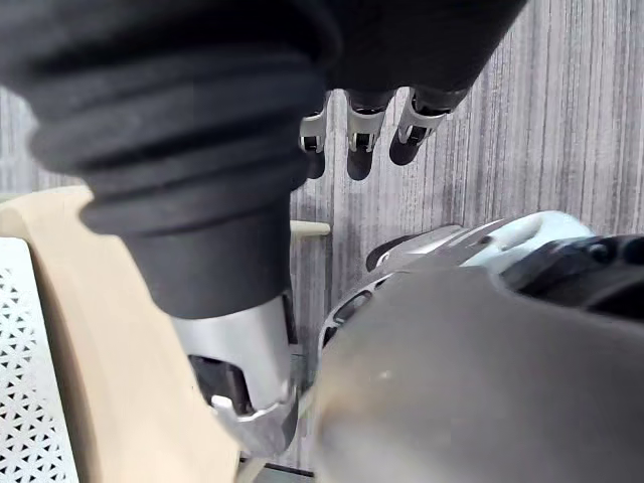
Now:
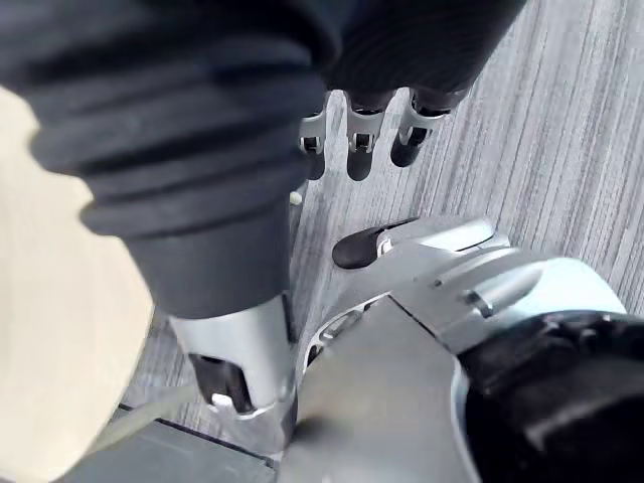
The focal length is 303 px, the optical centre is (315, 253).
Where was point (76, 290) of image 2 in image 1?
[162, 371]
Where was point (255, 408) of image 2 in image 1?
on the gripper
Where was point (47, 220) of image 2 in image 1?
[121, 312]
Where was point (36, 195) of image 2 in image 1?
[106, 290]
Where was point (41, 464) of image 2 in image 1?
out of view
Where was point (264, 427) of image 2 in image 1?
on the gripper
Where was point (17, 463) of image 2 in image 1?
out of view
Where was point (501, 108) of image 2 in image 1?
[509, 86]
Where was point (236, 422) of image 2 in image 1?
on the gripper
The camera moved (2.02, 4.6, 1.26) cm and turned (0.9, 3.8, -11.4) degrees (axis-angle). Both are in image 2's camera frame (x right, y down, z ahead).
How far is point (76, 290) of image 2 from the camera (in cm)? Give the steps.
In image 1: (162, 371)
Lens distortion: small
With the camera's turn undone = (162, 371) rotated by (-0.9, -3.8, 11.4) degrees = (113, 345)
Parallax in y = 345 − 290 = 55 px
Pixels from centre = 345 − 253 = 92 px
Depth = (focal length × move down − pixels from centre × move ahead) / parallax = (303 × 4.6 − 92 × 1.26) / 55 = (1393.8 − 115.92) / 55 = 1277.88 / 55 = 23.2 cm
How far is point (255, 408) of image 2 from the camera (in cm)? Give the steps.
In image 1: it moves with the camera, so can't triangulate
Depth ≈ 7.3 cm
